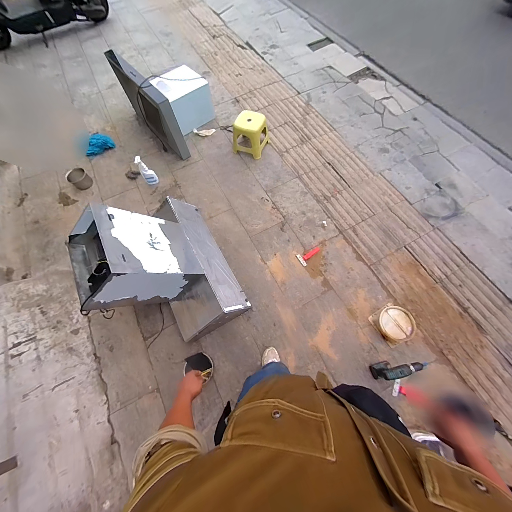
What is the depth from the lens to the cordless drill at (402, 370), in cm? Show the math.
Edges: (369, 366), (423, 368)
True size across the view ≈ 28.8 cm
Apparent size = √((423 − 369)² + (368 − 366)²) = 54 px
Focal length ≈ 220 px
Distance = focal length × true size ÷ apparent size = 220 × 28.8 ÷ 54 = 117.3 cm
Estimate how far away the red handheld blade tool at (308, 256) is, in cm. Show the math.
Edges: (296, 257), (320, 248)
True size across the view ≈ 17.5 cm
Apparent size = √((320 − 296)² + (257 − 248)²) = 26 px
Distance = focal length × true size ÷ apparent size = 220 × 17.5 ÷ 26 = 148.1 cm
